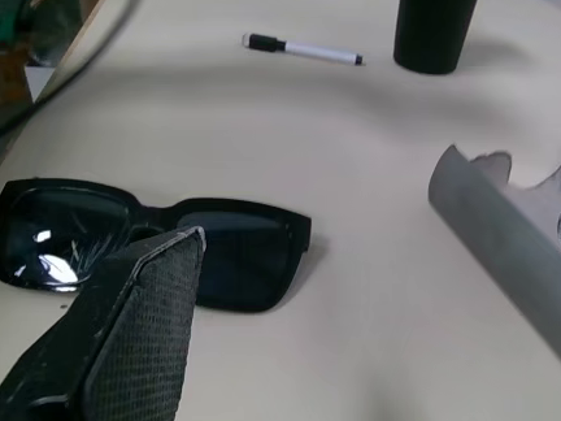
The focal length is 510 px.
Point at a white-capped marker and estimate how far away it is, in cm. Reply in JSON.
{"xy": [303, 51], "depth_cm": 46.4}
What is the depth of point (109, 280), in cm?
7.0
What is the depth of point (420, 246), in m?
0.263
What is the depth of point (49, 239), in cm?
21.8
